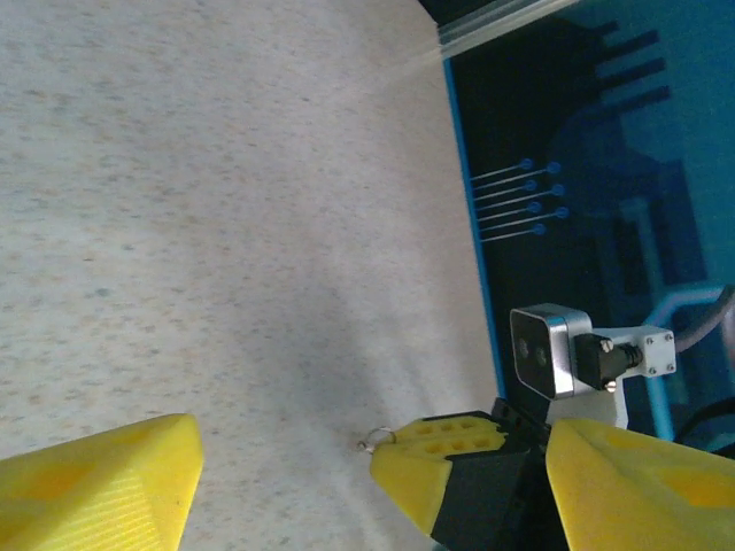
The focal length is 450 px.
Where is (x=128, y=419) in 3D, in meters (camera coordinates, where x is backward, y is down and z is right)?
(-0.207, 0.068, -0.112)

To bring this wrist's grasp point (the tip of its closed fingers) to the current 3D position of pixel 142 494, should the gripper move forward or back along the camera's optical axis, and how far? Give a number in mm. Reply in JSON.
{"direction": "back", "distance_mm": 22}

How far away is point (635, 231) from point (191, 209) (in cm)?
63.1

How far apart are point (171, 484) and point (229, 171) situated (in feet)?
0.787

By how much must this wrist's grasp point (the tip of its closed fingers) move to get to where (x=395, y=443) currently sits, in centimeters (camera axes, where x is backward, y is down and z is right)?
(-12.2, 4.7, 1.2)

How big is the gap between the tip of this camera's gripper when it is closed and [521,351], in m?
0.166

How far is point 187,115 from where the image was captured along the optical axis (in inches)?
10.58

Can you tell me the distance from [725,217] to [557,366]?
0.563m

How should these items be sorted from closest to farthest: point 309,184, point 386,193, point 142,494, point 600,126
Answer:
point 142,494 → point 309,184 → point 386,193 → point 600,126

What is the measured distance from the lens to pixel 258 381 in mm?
281

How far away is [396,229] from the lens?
48.5cm

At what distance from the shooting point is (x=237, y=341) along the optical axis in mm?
271

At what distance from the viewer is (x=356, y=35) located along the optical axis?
48.3cm

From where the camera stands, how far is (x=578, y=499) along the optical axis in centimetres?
8.1

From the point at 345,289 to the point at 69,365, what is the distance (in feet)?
0.723

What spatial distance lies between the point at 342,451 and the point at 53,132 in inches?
10.71

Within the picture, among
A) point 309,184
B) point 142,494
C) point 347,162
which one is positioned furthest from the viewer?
point 347,162

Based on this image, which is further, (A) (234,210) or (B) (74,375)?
(A) (234,210)

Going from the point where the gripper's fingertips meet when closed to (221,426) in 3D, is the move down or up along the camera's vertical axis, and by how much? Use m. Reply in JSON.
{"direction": "down", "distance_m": 0.051}

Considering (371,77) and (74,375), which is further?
(371,77)

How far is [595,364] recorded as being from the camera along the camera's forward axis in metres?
0.196

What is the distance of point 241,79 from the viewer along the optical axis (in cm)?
31.5

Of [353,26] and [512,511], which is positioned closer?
[512,511]

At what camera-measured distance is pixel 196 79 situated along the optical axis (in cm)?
28.0

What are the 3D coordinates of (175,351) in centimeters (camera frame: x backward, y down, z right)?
(-23.5, 4.1, -10.1)

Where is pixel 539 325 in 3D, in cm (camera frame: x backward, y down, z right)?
(-21.8, 2.5, 8.4)

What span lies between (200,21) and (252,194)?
11.7 centimetres
